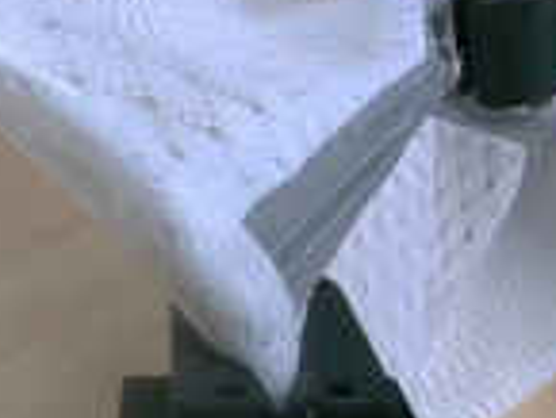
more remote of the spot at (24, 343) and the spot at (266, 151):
The spot at (24, 343)
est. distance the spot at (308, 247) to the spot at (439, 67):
0.086m
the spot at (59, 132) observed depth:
0.095m
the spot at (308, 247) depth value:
0.103m
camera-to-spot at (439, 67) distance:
0.177m
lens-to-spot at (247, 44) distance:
0.208m
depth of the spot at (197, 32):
0.203m
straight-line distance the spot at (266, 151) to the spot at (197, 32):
0.102m
